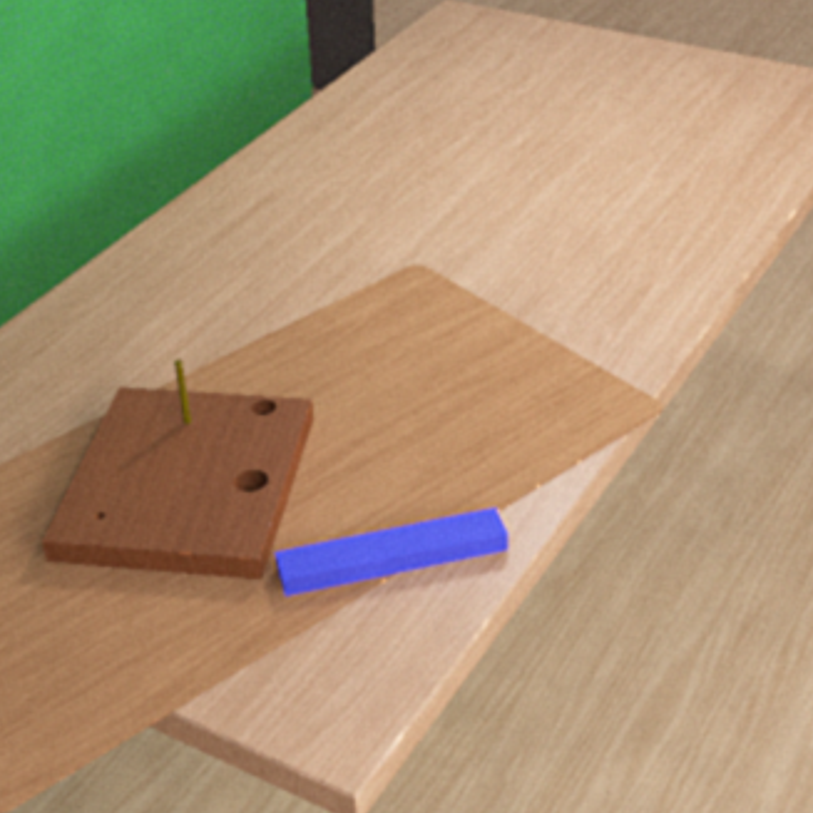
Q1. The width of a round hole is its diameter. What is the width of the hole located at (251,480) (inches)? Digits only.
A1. 1.0

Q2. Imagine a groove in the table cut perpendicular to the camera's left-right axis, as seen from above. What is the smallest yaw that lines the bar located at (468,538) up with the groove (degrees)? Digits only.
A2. 76

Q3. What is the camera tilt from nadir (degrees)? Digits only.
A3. 53

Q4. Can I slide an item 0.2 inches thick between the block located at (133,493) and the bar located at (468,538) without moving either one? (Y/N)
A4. Y.

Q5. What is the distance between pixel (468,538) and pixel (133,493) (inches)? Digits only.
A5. 10.1

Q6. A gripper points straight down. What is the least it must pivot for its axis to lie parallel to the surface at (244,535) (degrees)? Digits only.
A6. 90

